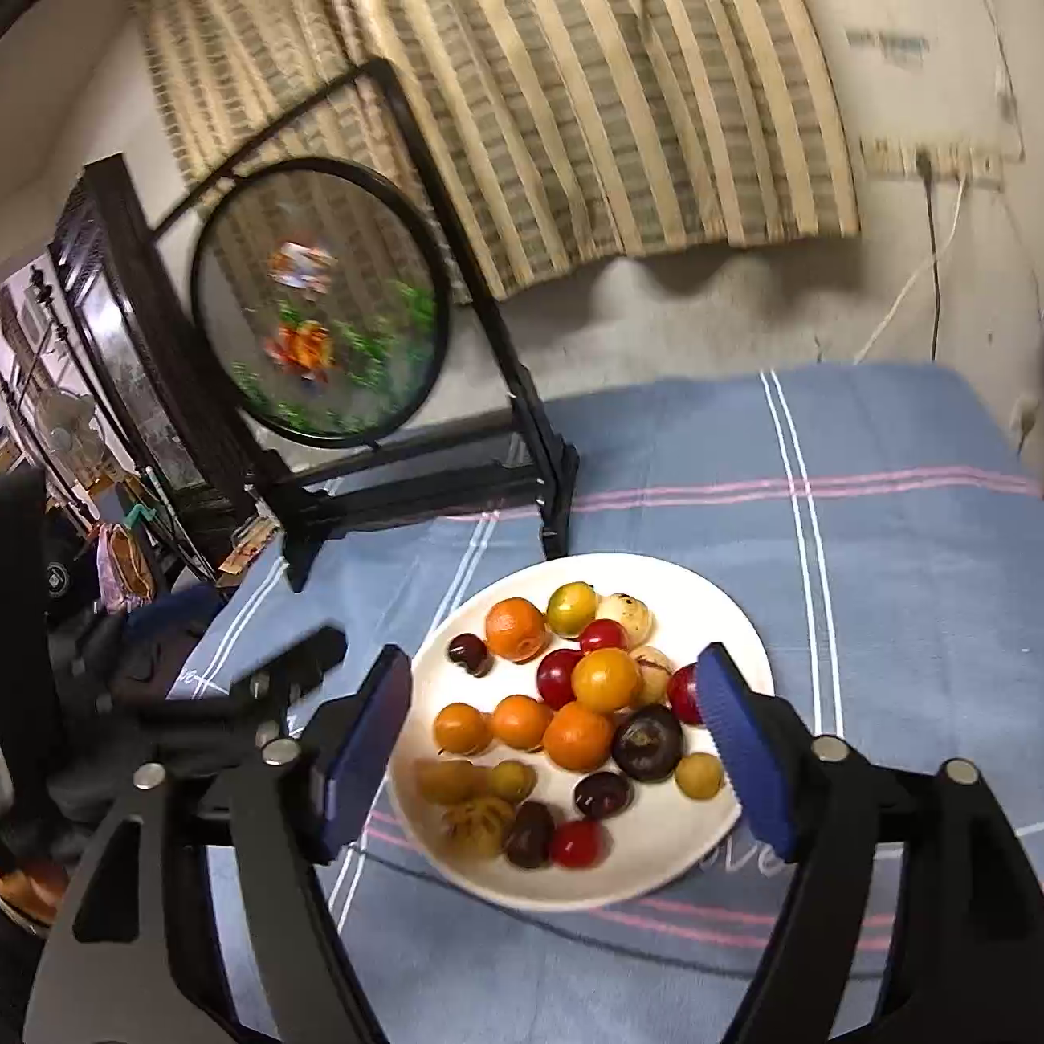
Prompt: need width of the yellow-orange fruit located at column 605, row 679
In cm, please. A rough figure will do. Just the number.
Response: 4

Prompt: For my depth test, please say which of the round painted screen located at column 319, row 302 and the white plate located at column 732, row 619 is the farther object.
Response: round painted screen

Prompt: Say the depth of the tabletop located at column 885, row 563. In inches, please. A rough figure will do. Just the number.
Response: 12

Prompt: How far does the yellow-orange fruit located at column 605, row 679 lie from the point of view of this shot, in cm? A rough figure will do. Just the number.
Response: 27

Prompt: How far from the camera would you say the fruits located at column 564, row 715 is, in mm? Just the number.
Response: 270

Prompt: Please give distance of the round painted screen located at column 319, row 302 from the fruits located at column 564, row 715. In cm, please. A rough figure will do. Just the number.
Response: 39

